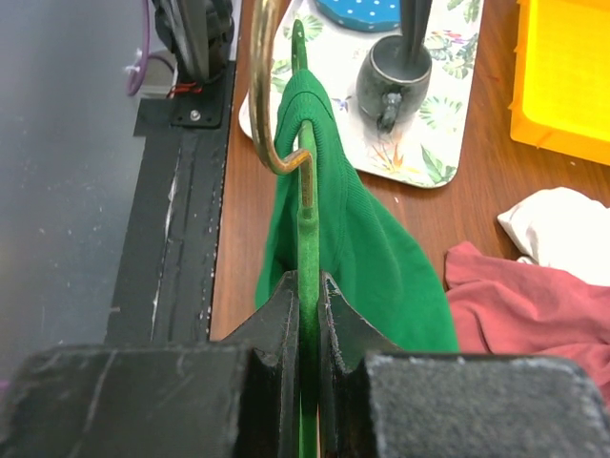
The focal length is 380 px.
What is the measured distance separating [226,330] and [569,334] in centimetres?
36.1

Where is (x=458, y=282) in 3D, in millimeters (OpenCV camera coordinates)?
(172, 56, 440)

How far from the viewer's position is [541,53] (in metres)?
0.613

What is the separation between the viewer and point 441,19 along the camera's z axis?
62.8cm

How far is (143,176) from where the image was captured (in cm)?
48.4

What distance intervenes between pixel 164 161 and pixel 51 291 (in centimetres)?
20.3

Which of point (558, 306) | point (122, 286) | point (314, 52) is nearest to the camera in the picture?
point (558, 306)

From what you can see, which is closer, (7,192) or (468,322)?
(468,322)

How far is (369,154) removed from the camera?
516mm

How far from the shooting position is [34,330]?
15.89 inches

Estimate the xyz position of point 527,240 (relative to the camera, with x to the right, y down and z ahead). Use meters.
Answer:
(0.255, 0.007, 0.441)

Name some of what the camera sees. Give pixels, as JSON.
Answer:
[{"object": "hanger", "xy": [306, 229]}]

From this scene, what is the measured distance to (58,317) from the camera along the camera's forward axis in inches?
16.16

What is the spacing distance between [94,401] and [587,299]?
46.2 cm

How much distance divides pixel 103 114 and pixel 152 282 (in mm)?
261

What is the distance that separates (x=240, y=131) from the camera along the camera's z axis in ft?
1.729

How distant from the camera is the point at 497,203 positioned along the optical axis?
0.502m

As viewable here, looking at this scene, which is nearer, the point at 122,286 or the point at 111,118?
the point at 122,286
